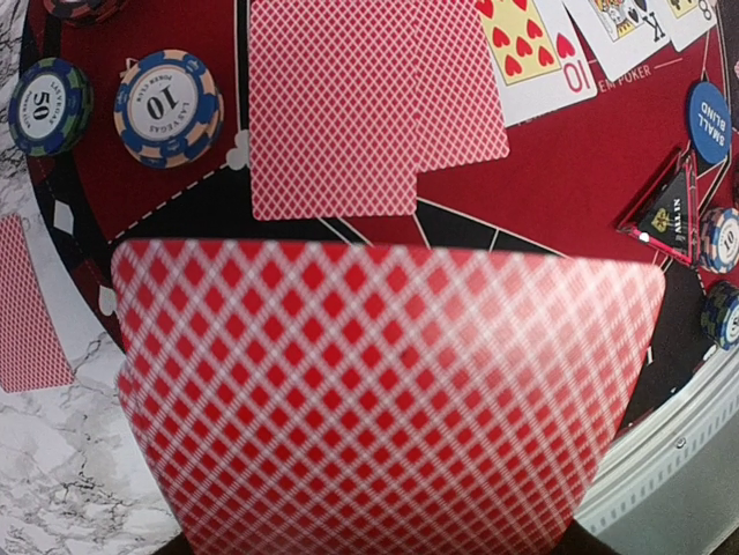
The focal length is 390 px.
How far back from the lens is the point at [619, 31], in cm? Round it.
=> Roughly 14 cm from the viewpoint.
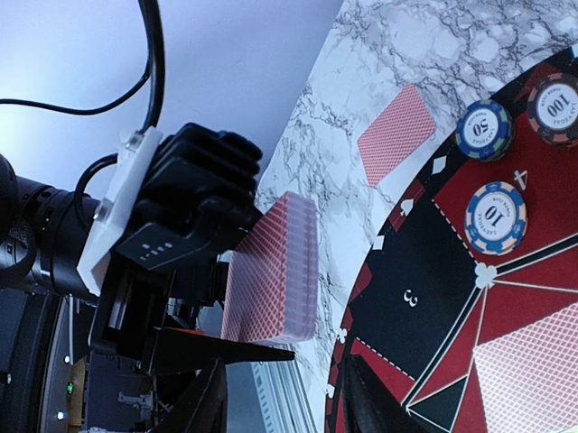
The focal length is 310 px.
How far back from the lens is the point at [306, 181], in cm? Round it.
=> Roughly 40 cm from the viewpoint.
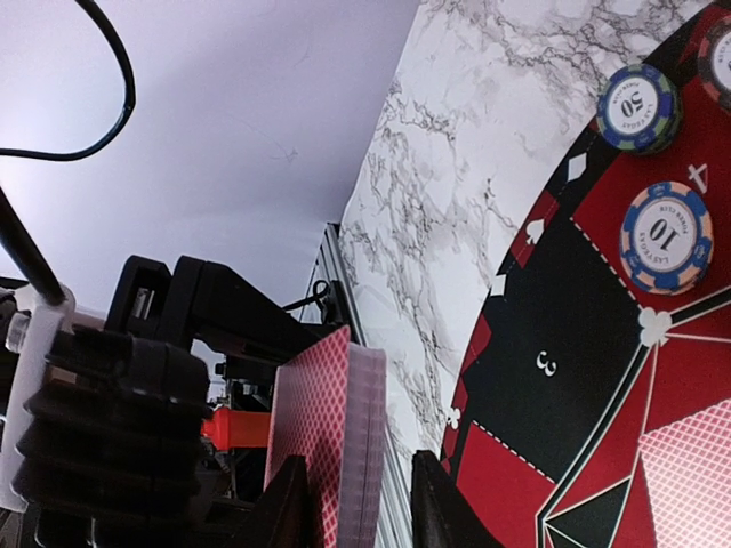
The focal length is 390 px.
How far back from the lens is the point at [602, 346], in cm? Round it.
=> Roughly 15 cm from the viewpoint.
